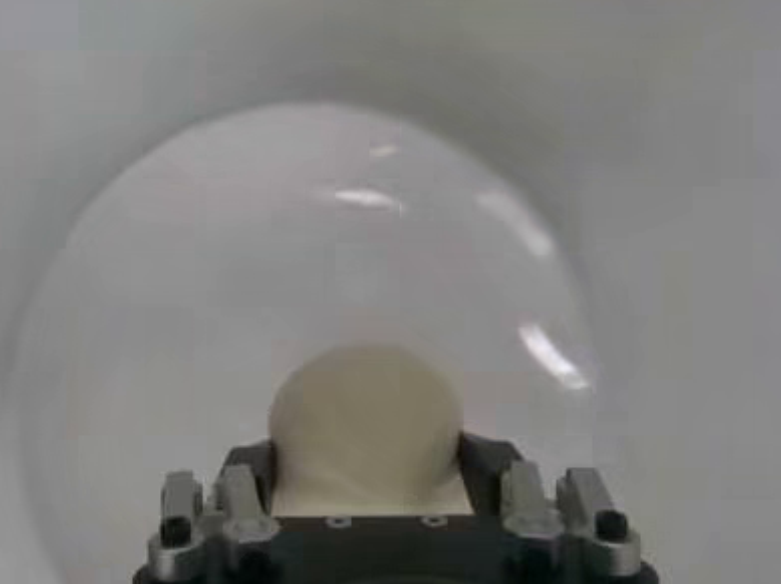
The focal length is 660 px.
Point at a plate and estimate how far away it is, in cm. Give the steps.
Position in the image: (193, 281)
Opposite edges: (21, 437), (546, 237)
Size in pixels = √((546 − 21)² + (437 − 237)²) = 562 px
Actual size ≈ 29.3 cm
Distance from the camera = focal length × actual size / size in pixels = 660 × 29.3 / 562 = 34.4 cm
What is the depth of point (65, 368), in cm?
32.3
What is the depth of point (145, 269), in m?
0.333
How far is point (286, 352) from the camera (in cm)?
35.9
